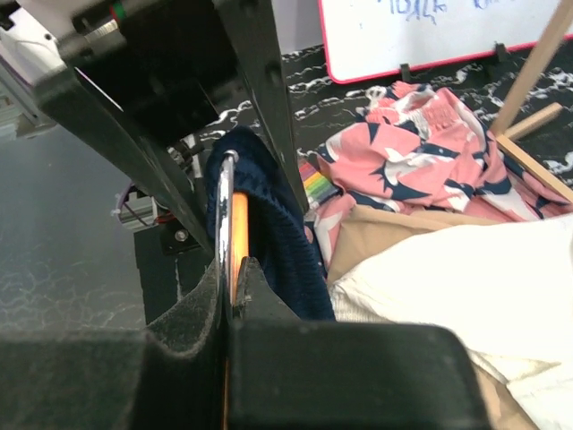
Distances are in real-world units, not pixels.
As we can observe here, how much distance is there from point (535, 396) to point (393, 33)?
553 mm

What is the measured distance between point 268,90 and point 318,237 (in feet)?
1.254

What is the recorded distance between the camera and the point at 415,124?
57.7 cm

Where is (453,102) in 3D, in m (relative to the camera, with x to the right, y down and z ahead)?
(0.236, -0.160, 0.571)

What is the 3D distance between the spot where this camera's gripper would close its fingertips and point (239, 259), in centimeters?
0.6

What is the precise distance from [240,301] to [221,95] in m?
0.146

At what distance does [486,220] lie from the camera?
1.706 feet

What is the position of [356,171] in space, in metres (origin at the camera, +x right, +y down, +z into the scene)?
(0.102, -0.064, 0.580)

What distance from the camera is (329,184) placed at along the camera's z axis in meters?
0.593

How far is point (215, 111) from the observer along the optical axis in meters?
0.219

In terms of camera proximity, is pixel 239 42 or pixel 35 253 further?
pixel 35 253

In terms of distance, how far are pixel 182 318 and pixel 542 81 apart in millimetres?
785

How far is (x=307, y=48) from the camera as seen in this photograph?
2.528 feet

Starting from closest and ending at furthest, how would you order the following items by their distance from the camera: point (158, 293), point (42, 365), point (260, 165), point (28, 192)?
point (42, 365), point (260, 165), point (158, 293), point (28, 192)

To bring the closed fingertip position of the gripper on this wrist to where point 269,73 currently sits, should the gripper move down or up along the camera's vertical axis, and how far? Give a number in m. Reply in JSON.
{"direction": "up", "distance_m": 0.082}

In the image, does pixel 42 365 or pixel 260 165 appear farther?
pixel 260 165

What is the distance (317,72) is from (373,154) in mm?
255

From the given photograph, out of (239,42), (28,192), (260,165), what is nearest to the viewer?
(239,42)

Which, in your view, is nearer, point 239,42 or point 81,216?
point 239,42

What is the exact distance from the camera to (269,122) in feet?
0.609

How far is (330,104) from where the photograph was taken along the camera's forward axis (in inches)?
27.26

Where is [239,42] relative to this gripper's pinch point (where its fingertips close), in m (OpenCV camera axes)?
(0.000, -0.091, 0.013)

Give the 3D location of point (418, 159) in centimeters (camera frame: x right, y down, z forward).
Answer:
(18.2, -7.7, 55.3)

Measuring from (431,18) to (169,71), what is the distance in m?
0.613

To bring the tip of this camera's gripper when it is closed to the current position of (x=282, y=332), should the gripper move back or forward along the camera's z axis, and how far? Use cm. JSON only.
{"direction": "back", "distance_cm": 11.4}

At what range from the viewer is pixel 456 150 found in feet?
1.811

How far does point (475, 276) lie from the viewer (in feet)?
1.509
